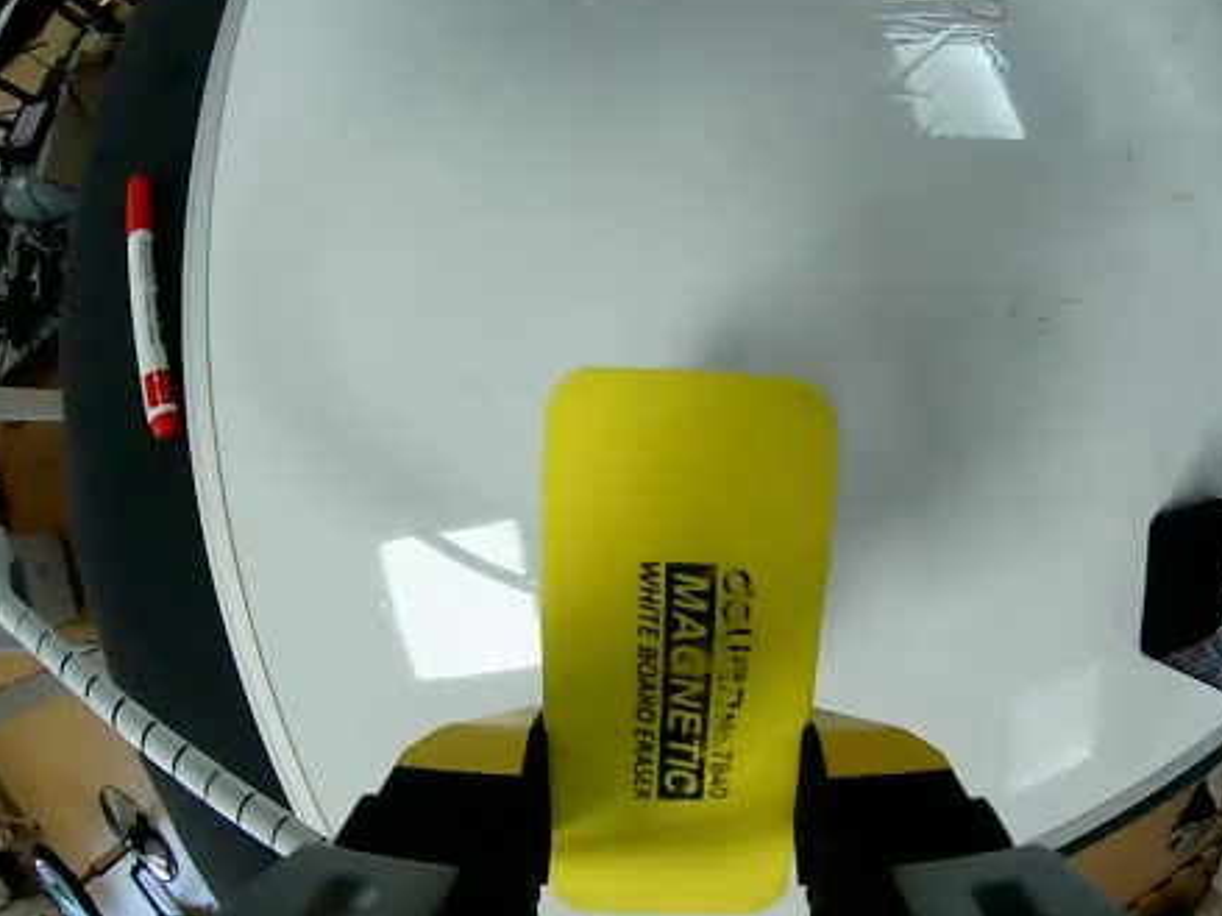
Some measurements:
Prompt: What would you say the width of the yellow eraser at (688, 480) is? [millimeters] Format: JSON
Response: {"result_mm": 47}

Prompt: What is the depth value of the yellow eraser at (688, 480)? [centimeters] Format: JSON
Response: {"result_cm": 9.5}

